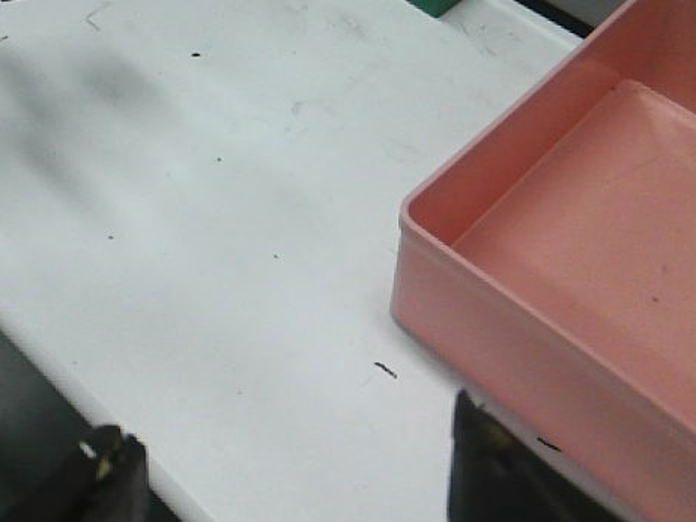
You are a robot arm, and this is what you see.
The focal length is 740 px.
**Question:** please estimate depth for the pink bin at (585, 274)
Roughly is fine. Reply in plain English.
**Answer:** Looking through the camera, the pink bin at (585, 274) is about 474 millimeters away.

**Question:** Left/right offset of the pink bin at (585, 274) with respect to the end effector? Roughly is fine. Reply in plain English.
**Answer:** The left-right offset of the pink bin at (585, 274) with respect to the end effector is 189 millimeters right.

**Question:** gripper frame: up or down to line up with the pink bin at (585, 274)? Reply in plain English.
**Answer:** In gripper coordinates, the vertical direction toward the pink bin at (585, 274) is down.

